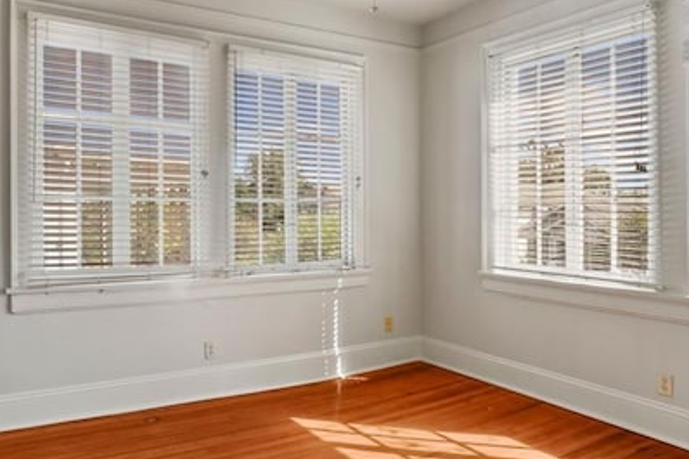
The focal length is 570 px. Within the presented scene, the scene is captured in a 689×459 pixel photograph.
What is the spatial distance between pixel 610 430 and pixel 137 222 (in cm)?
294

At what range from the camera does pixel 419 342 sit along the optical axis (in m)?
4.68

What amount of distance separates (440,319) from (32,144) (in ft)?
10.3

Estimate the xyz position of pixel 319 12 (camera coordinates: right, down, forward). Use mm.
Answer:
(-190, -1555, 4074)

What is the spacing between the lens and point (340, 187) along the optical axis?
4235 mm

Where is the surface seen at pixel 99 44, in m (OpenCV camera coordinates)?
(-1.45, -1.10, 3.22)

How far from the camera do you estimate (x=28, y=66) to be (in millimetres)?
2995

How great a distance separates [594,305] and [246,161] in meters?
2.30

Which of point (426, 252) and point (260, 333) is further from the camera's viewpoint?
point (426, 252)

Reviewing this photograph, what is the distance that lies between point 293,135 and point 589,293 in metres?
2.11

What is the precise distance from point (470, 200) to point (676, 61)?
1536mm

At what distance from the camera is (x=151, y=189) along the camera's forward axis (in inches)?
134

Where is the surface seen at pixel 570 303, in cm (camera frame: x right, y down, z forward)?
(135, 45, 364)

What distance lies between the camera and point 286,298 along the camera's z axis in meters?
3.97

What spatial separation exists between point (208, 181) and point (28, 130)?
110cm

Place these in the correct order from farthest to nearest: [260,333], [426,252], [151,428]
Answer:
1. [426,252]
2. [260,333]
3. [151,428]

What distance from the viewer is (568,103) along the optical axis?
3.67m

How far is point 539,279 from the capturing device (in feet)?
12.5

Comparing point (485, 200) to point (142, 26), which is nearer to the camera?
point (142, 26)

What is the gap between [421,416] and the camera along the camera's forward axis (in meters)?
3.44

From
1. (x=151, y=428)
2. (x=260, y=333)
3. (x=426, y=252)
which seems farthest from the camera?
(x=426, y=252)

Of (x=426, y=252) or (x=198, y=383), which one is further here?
(x=426, y=252)

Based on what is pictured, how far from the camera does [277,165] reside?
12.8ft
